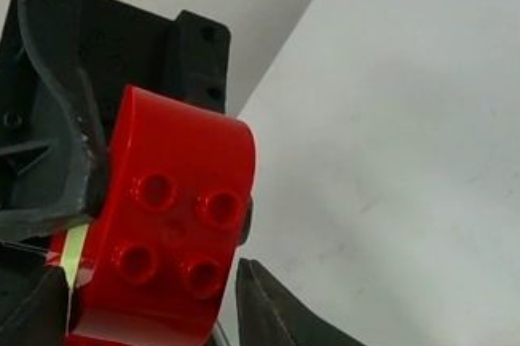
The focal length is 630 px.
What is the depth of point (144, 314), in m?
0.13
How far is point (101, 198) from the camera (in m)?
0.14
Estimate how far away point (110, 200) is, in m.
0.14
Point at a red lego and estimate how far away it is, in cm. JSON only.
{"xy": [161, 243], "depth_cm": 13.4}
